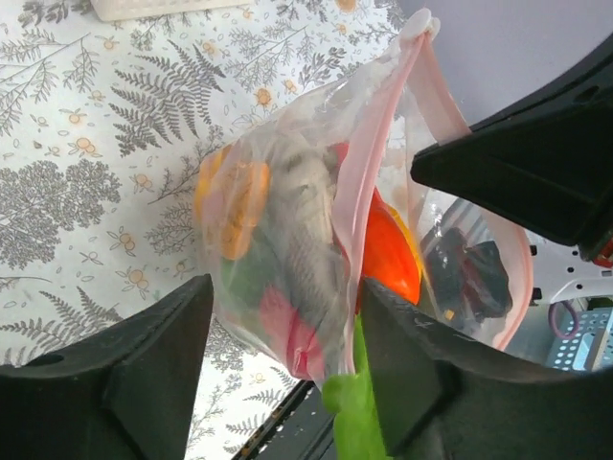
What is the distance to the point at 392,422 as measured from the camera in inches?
4.10

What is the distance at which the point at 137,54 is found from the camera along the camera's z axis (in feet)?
1.37

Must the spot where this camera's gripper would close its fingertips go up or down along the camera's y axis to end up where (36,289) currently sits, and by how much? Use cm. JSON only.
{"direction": "down", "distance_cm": 3.0}

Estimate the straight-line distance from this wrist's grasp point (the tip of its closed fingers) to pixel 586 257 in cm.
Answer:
13.0

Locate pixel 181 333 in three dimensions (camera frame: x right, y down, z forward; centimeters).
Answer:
(-3.3, 2.7, 10.5)

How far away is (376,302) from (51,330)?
12.58 inches

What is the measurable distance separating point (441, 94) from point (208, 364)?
32.5 centimetres

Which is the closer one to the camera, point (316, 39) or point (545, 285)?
point (545, 285)

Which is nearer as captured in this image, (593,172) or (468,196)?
(593,172)

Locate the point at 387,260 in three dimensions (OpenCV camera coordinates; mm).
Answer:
(40, 15, 208)

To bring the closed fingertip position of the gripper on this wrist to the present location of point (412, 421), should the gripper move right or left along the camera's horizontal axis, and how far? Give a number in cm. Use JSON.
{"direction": "right", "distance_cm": 3.0}

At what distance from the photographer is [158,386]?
88 millimetres

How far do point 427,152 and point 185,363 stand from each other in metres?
0.15

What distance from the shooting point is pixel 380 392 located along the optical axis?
0.12m

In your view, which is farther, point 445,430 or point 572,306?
point 572,306

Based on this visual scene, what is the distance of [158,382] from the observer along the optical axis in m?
0.09

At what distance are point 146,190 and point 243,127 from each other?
0.14m

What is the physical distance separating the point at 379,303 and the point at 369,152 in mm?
59

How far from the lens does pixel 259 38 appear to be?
506 mm

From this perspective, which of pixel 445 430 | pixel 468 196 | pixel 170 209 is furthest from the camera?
pixel 170 209

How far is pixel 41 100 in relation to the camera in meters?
0.36

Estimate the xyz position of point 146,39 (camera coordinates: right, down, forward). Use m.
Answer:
(-0.169, -0.200, 0.425)

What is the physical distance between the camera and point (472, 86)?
28.43 inches

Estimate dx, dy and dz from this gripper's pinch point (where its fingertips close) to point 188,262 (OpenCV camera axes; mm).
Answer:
(-110, 12, 258)

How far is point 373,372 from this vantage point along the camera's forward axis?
0.415 feet

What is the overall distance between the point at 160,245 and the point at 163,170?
0.08 m

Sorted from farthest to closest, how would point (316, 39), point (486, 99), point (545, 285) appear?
point (486, 99) > point (316, 39) > point (545, 285)
